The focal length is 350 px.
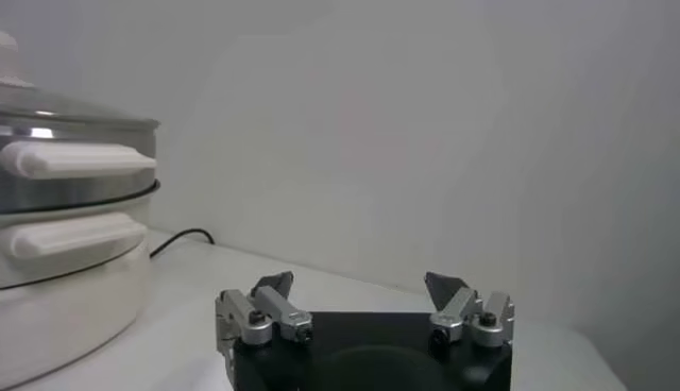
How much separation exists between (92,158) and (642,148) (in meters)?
0.59

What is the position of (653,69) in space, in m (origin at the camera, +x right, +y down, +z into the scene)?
(0.373, -0.153, 0.416)

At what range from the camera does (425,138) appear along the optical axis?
1.682 ft

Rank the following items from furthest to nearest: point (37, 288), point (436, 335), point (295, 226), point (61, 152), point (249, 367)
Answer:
point (295, 226), point (37, 288), point (61, 152), point (436, 335), point (249, 367)

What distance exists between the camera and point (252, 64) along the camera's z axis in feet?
1.92

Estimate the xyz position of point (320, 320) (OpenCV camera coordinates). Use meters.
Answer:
(-0.011, 0.058, 0.163)

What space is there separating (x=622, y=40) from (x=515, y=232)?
0.880 feet

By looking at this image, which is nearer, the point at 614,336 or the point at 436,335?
the point at 436,335

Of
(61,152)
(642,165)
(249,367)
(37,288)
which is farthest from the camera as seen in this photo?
(642,165)

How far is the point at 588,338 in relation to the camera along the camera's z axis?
0.48 metres

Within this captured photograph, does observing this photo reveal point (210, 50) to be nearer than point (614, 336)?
No

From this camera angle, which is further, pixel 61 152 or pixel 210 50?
pixel 210 50

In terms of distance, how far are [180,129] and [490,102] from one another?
0.54 metres

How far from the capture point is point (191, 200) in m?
0.66

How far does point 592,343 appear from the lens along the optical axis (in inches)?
19.04

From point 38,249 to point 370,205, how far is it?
406mm

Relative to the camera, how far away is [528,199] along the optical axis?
48.1 cm

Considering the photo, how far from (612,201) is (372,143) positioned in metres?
0.33

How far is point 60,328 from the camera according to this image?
28.6 cm

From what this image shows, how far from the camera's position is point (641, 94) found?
1.388ft

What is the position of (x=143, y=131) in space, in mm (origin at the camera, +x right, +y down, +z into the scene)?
(-195, -64, 337)

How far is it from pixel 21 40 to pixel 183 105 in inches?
17.55

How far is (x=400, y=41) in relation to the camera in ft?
1.66
